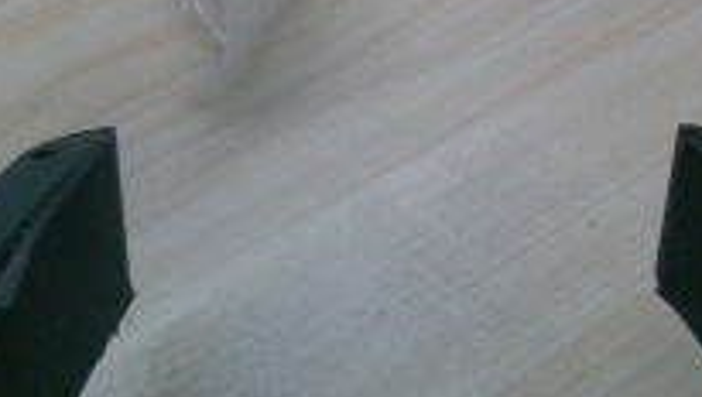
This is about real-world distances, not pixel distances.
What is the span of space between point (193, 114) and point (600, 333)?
9.1 centimetres

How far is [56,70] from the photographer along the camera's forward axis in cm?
15.8

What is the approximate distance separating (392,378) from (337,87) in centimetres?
6.2

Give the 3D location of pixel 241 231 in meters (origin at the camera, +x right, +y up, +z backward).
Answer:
(-0.022, -0.006, -0.145)

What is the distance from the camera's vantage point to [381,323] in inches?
5.53

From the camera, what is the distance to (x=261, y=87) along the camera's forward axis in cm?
16.0

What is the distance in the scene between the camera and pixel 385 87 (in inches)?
6.40

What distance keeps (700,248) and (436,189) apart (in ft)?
0.217

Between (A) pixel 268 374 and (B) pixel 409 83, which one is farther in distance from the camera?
(B) pixel 409 83

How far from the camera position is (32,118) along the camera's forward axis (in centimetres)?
15.2

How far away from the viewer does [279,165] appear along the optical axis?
0.152m

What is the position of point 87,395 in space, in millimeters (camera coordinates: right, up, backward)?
(-46, -34, -130)

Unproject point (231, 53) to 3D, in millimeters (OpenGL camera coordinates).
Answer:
(-27, 32, -161)

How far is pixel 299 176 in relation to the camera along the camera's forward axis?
0.497 feet

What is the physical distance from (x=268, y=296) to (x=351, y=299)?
1.5 cm

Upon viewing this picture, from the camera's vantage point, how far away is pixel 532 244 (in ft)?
0.491

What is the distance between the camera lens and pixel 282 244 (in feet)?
0.476

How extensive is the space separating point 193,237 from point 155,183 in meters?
0.014

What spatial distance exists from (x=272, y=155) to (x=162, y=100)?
2.7 centimetres

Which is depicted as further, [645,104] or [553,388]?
[645,104]
